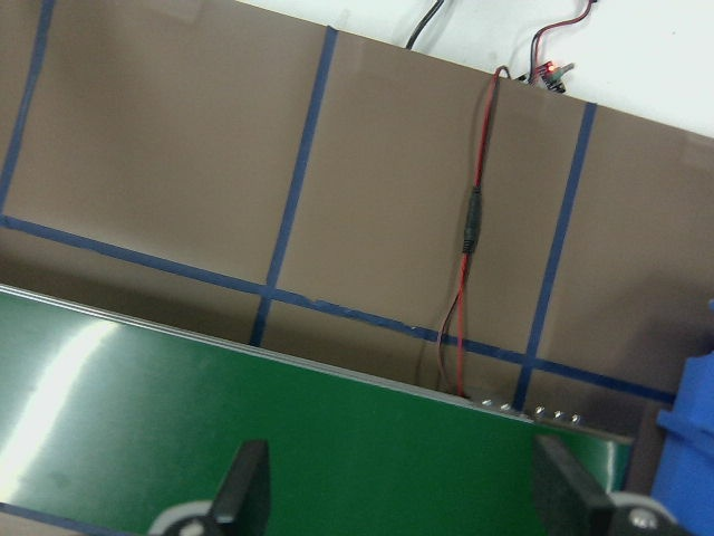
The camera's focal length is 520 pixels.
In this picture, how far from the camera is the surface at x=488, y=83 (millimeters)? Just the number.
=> 451
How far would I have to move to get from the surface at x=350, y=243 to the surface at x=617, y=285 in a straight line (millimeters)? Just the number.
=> 238
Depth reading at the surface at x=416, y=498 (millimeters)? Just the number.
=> 383
